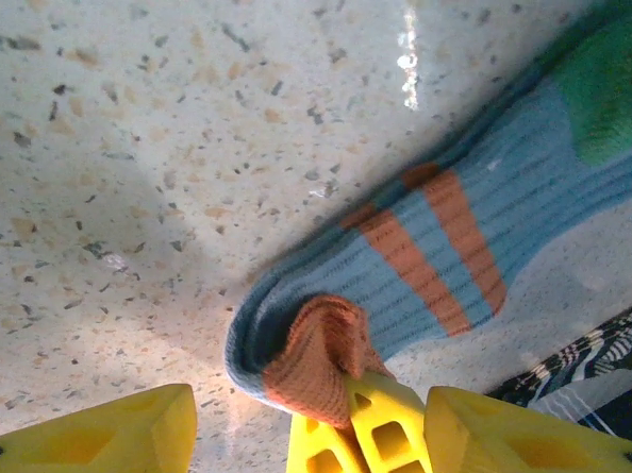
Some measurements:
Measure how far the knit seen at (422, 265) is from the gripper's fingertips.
approx. 2.4 inches
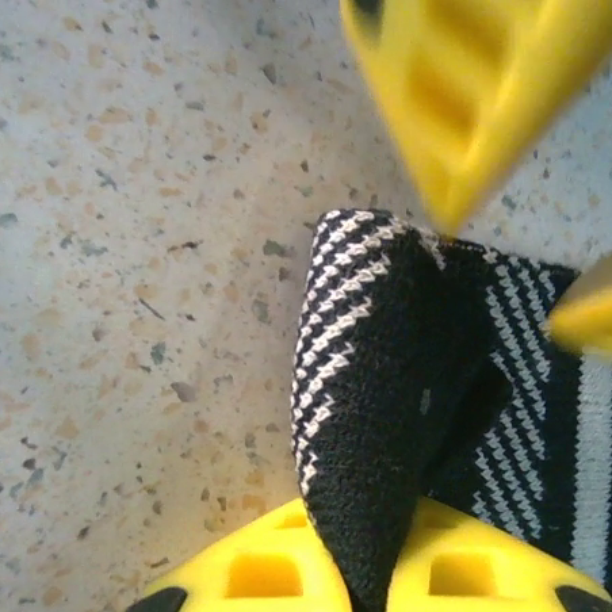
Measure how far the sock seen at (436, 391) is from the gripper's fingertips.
approx. 1.1 inches
